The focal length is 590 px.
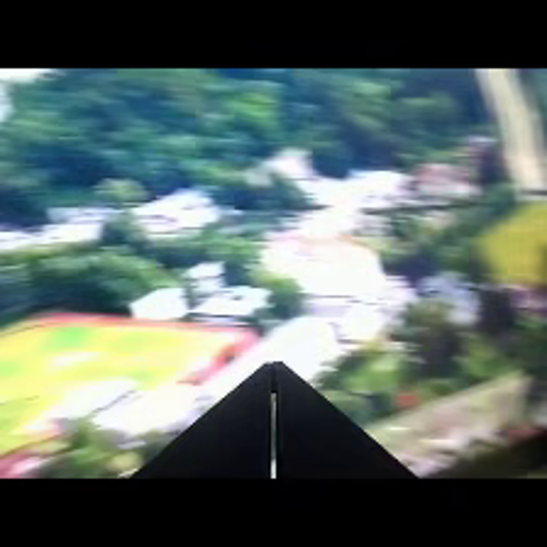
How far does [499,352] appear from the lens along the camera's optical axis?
44.9 centimetres

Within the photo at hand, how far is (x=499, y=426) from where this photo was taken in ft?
1.47

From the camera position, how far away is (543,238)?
0.45 m

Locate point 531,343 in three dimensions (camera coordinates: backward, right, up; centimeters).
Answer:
(-45.4, 21.4, -4.7)

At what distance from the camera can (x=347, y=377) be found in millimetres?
423

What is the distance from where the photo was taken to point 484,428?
1.463ft

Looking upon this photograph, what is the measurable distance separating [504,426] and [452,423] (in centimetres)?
4.3

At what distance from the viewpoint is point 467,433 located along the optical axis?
1.453 ft

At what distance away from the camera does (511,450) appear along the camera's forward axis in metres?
0.45

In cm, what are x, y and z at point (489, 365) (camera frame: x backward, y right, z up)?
(-44.7, 17.9, -6.3)

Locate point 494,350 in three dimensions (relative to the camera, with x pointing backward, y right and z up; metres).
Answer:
(-0.448, 0.183, -0.052)

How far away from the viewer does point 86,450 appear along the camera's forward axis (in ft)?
1.25

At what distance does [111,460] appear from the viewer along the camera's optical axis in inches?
15.18
